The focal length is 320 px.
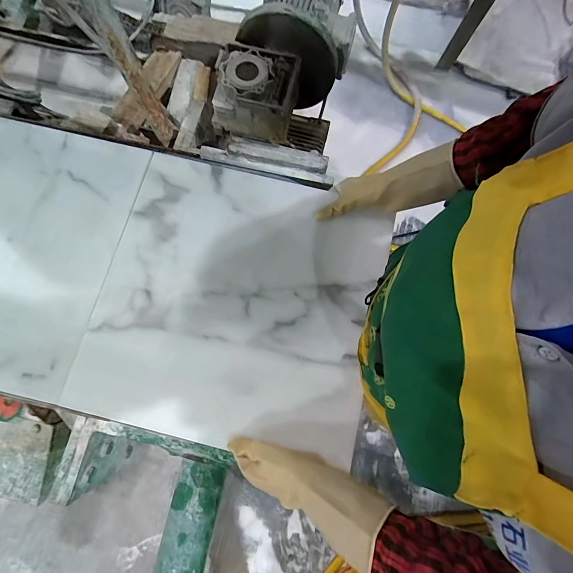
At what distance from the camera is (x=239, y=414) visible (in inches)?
19.40

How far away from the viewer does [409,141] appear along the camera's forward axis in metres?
1.44

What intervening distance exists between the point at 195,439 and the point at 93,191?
17.92 inches

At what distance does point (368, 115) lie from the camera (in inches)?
60.46

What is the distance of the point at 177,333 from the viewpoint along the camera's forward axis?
518mm

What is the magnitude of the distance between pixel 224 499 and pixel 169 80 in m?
1.35

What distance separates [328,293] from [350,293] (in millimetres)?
36

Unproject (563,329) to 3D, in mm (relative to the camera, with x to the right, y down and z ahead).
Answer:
(166, 25, 193)

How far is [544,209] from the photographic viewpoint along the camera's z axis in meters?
0.20

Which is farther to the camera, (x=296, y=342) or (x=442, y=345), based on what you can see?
(x=296, y=342)

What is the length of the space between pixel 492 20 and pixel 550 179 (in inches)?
75.04

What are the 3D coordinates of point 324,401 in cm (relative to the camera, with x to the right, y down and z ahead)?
(5.8, 17.6, 49.5)

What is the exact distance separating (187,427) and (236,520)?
905mm

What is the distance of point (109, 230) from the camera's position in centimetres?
55.7

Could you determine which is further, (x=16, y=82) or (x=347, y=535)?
(x=16, y=82)

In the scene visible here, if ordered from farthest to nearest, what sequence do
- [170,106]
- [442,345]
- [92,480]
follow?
[170,106] → [92,480] → [442,345]

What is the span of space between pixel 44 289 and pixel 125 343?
0.18 meters

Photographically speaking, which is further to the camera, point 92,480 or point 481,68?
point 481,68

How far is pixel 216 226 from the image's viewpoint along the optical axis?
1.861ft

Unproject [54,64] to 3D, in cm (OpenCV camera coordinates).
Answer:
(-105.7, -100.8, 146.9)

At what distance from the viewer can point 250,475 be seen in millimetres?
446

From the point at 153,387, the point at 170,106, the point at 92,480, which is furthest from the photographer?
the point at 170,106

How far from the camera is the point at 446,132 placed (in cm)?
144.2
